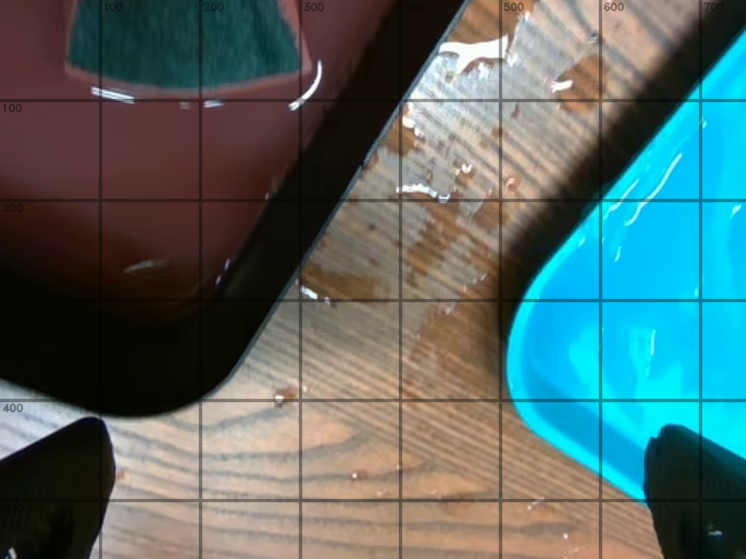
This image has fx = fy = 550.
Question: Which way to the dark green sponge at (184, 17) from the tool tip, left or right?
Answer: Left.

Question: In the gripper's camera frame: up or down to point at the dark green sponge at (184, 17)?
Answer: Up.

